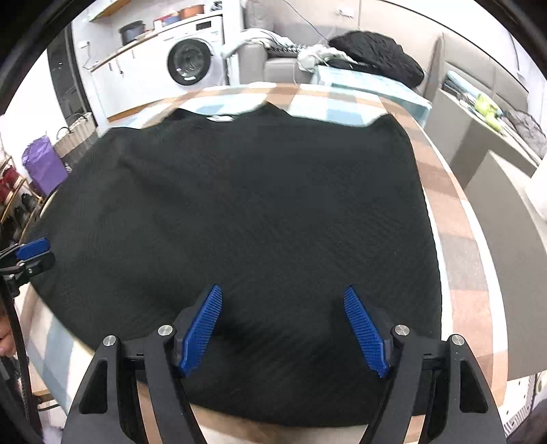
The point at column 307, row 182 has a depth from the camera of 7.2 inches.
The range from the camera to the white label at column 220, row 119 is 11.4 inches.
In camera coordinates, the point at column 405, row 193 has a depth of 6.8 inches.
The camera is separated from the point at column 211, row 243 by 5.8 inches.
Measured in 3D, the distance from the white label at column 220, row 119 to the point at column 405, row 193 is 11.3 inches.
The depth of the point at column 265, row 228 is 6.1 inches.
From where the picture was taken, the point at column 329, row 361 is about 4.0 inches away.
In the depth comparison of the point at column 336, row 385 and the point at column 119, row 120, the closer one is the point at column 336, row 385.
